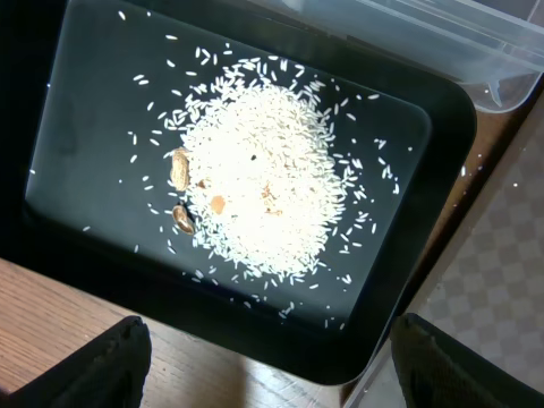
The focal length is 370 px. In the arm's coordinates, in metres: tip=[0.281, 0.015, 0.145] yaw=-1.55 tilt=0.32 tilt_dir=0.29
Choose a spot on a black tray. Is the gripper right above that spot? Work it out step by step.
Black tray: at (26, 215)
Spot straight below the gripper: (285, 221)
Offset right in the picture: about -0.191 m
Offset up in the picture: about -0.002 m
Picture right, in the arm's axes = (cos(yaw), sin(yaw)) = (cos(-1.55), sin(-1.55)) = (0.021, -1.000)
Picture up, in the arm's axes = (-sin(yaw), cos(yaw)) = (1.000, 0.021)
Move = offset right * picture right + offset up * picture up = -0.191 * (0.021, -1.000) + (-0.002) * (1.000, 0.021) = (-0.006, 0.191) m
Target = tip + move = (0.281, 0.015) + (-0.006, 0.191) = (0.275, 0.206) m
Distance to move = sqrt((-0.006)^2 + 0.191^2) = 0.191 m
Lined up (within 0.02 m)? 0.191 >= 0.02, so no
